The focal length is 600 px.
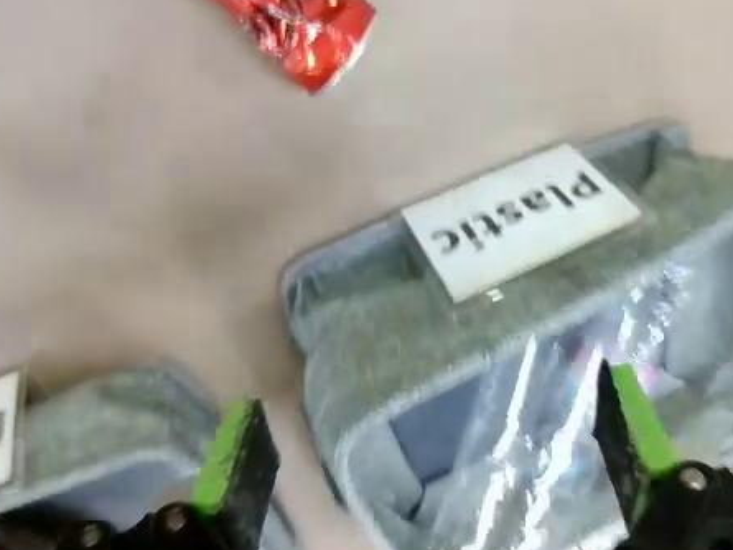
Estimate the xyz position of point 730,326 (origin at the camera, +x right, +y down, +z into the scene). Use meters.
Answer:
(0.263, 0.041, 0.378)

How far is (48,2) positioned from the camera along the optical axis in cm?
24.3

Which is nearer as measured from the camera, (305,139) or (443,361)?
(443,361)

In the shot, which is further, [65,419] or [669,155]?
[669,155]

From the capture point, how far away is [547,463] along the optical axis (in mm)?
402

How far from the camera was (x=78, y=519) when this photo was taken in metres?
0.354

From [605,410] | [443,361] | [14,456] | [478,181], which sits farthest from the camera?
[478,181]

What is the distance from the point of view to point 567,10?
0.307 m

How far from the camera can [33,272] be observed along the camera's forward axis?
0.292 metres

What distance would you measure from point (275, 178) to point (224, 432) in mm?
200

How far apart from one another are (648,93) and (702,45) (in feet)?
0.195

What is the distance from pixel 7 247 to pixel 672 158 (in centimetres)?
38.4

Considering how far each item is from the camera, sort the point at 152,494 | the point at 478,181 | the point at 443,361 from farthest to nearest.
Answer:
1. the point at 152,494
2. the point at 478,181
3. the point at 443,361

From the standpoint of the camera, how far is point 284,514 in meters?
0.391

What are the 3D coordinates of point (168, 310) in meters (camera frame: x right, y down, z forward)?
(-0.110, 0.020, 0.320)

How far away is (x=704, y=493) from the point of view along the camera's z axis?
3.36 inches

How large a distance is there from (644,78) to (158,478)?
1.317 feet

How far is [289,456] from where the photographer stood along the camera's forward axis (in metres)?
0.378

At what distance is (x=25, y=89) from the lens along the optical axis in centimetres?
25.6

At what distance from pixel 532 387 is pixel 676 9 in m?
0.269

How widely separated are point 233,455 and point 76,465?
0.614ft

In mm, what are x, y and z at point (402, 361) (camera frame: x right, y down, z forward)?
(15, 36, 245)
